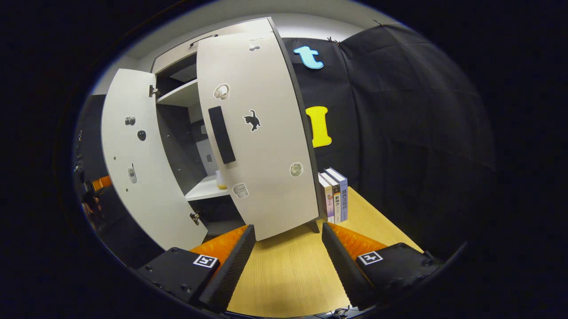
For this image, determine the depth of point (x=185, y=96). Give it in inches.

16.6

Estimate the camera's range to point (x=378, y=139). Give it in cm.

83.2

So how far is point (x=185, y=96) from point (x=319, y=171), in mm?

929

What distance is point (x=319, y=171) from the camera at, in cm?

96.2

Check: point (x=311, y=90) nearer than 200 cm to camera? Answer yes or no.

yes

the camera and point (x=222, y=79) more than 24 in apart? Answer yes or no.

no

